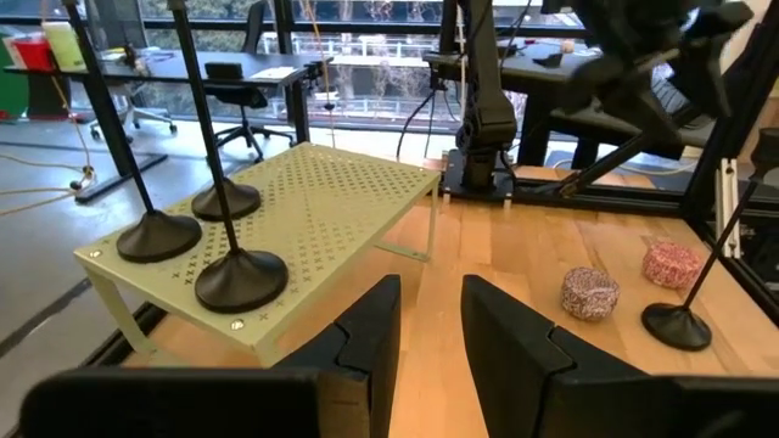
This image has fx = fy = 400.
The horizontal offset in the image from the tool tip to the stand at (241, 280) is 4.8 in left.
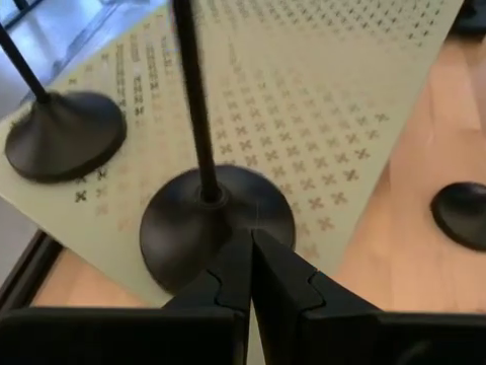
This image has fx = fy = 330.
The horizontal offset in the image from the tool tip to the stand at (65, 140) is 3.6 in left.
